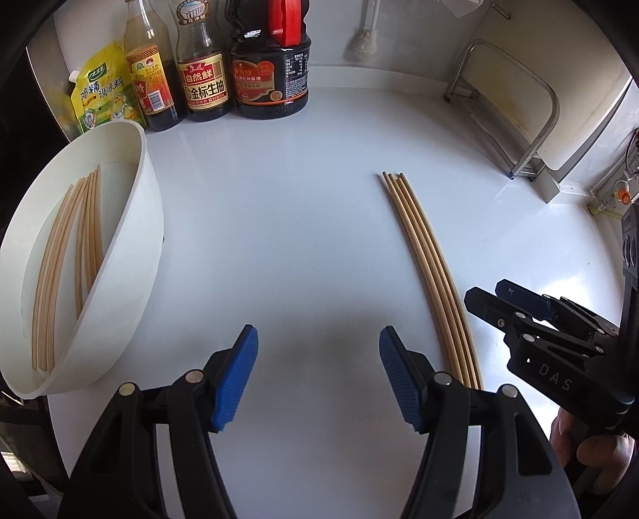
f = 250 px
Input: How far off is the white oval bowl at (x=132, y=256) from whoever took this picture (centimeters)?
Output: 12.4cm
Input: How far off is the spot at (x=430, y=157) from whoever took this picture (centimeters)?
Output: 26.5cm
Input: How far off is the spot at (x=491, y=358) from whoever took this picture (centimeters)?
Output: 17.0cm
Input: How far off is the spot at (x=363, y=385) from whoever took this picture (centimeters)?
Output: 15.9cm
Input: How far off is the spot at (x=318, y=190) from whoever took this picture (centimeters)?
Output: 22.5cm
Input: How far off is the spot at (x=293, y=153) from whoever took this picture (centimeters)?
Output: 24.6cm
